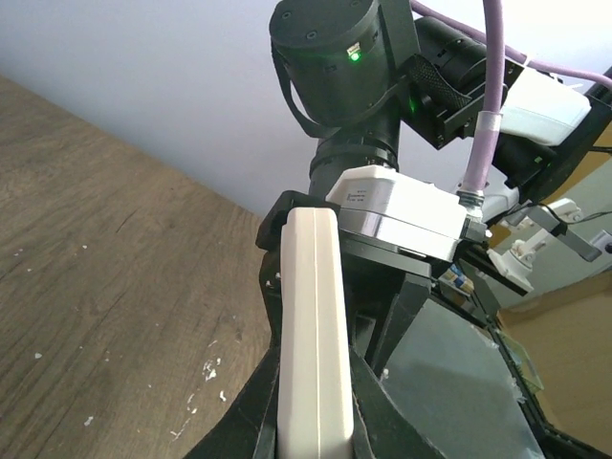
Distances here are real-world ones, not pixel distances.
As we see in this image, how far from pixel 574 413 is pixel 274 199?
2.802 m

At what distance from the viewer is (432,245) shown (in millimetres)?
147

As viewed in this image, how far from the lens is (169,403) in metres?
0.372

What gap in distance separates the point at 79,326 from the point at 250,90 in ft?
1.600

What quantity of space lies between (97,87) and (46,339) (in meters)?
0.520

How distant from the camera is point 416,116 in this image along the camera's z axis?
0.851 feet

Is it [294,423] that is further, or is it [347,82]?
[347,82]

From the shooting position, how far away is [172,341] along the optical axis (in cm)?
42.7

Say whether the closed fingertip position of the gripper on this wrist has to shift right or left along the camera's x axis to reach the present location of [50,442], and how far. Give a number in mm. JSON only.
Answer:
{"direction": "left", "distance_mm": 209}

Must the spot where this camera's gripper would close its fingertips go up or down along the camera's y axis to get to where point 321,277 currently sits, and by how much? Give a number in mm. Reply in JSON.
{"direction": "up", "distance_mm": 26}

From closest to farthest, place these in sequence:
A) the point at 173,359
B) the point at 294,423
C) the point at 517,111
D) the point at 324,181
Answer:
the point at 294,423, the point at 324,181, the point at 517,111, the point at 173,359

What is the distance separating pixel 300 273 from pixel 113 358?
0.379 metres

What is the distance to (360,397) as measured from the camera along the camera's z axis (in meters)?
0.066

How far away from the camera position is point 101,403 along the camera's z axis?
13.33 inches

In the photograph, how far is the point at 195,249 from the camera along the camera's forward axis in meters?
0.569

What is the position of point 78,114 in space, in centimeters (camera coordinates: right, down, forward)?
(-44.4, -22.8, 71.2)

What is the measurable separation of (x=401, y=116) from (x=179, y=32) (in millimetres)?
543

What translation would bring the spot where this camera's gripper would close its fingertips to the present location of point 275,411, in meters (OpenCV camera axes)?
(-0.007, -0.004, -0.030)

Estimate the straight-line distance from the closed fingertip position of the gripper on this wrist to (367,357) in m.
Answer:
0.121

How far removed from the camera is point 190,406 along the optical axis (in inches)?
15.03

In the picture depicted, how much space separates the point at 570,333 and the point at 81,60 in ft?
11.581

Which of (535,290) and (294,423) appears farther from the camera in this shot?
(535,290)

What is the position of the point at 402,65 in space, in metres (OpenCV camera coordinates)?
(0.055, -0.100, 0.223)

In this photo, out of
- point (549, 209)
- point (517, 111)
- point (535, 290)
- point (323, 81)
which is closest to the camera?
point (323, 81)

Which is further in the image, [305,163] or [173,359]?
[305,163]

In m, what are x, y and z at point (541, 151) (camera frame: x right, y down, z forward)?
(0.258, -0.090, 0.413)

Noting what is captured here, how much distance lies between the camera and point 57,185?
1.675ft
